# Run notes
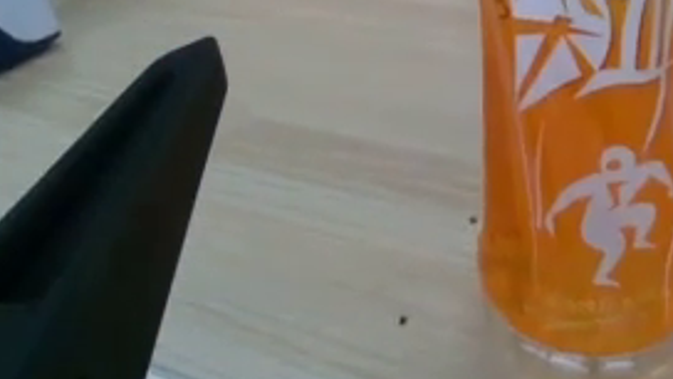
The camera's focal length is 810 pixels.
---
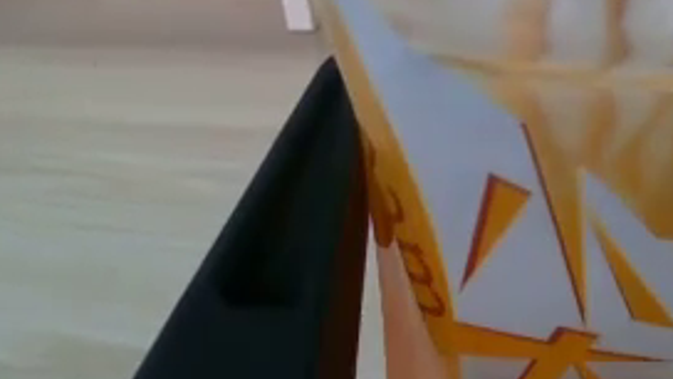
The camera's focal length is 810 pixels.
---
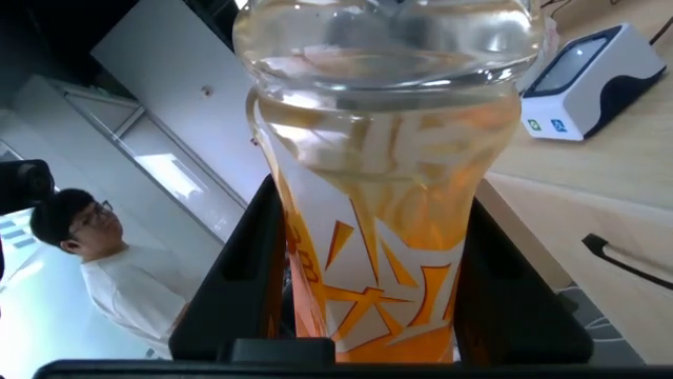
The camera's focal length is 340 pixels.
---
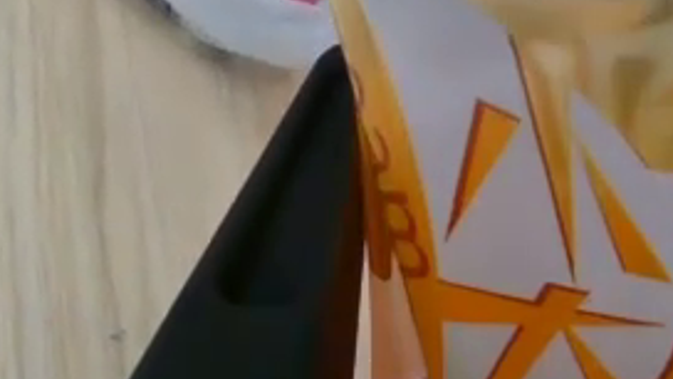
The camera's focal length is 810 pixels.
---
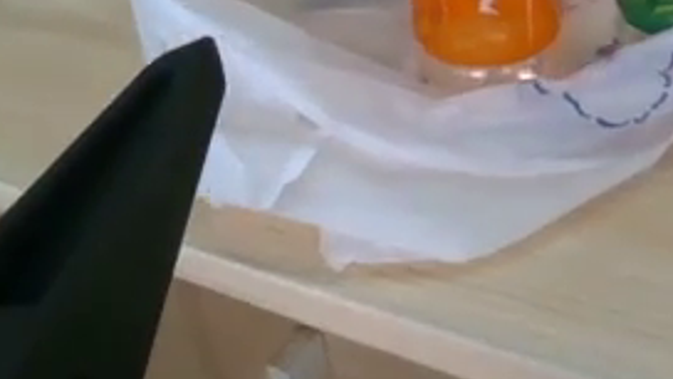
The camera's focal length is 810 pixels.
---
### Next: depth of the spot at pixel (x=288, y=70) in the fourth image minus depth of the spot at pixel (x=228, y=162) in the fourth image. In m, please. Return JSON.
{"answer_m": 0.069}

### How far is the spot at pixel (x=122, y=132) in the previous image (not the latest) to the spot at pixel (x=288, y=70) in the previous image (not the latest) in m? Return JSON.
{"answer_m": 0.129}

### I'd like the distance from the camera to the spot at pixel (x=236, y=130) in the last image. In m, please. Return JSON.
{"answer_m": 0.303}

